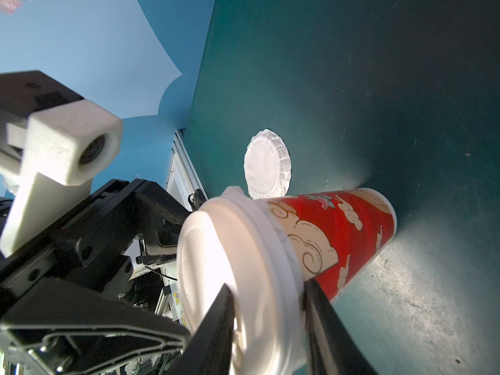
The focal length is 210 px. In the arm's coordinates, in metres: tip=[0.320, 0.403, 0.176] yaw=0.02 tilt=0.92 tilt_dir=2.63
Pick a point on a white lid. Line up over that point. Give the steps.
White lid: pixel (268, 166)
Spot straight below the gripper: (383, 232)
Error right in the image: about -0.177 m
Error up in the image: about 0.055 m
Image right, in the arm's axes = (cos(yaw), sin(yaw)) = (cos(0.02), sin(0.02)) = (1.000, 0.020)
Image up, in the arm's axes = (-sin(yaw), cos(yaw)) = (-0.020, 1.000)
Move = error right * image right + error up * image up = -0.177 * (1.000, 0.020) + 0.055 * (-0.020, 1.000) = (-0.178, 0.051) m
Target = tip + move = (0.320, 0.403) + (-0.178, 0.051) = (0.142, 0.454) m
Distance to move = sqrt((-0.178)^2 + 0.051^2) = 0.185 m
Lined up before the move (within 0.02 m)? 0.185 >= 0.02, so no
